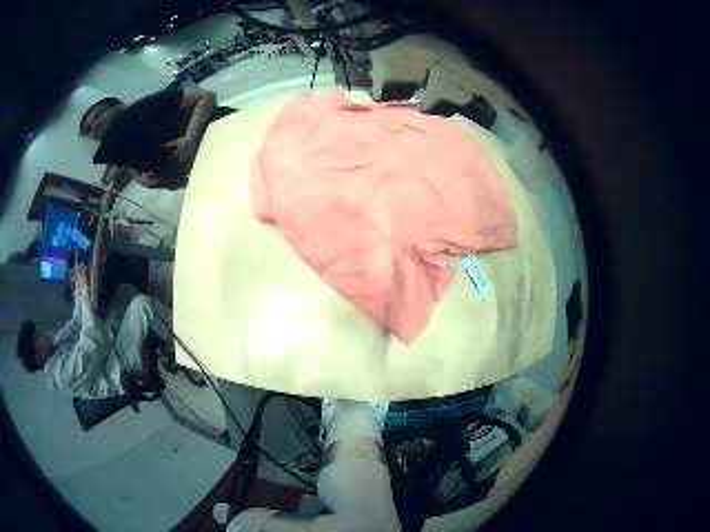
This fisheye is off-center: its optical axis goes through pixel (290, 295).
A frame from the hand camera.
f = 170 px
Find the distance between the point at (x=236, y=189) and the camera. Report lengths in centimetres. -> 31.5
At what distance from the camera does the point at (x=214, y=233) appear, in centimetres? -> 32.7
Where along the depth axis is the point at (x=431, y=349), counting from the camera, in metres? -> 0.217
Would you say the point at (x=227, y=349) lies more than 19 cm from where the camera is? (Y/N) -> Y
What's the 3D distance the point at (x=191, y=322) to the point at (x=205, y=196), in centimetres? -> 30.5
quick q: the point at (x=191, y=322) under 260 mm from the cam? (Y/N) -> N
